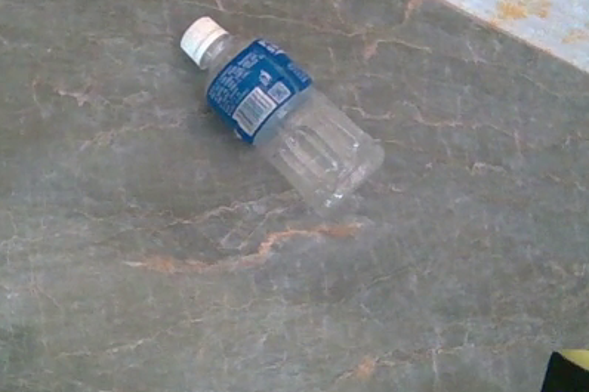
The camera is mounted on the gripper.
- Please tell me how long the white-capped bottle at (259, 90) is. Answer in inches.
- roughly 6.2in
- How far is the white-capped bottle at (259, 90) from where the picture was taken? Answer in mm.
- roughly 379mm
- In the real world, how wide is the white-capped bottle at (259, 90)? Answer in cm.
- roughly 6.3cm
